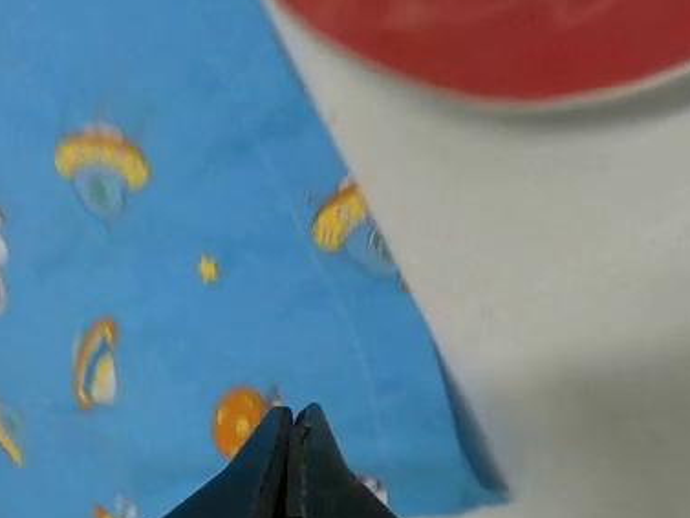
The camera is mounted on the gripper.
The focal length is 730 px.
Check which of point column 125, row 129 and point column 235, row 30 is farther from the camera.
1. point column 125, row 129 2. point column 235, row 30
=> 1
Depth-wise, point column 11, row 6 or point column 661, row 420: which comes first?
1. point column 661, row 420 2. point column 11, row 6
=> 1
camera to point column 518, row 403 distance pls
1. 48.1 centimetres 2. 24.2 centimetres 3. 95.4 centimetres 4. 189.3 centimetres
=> 2
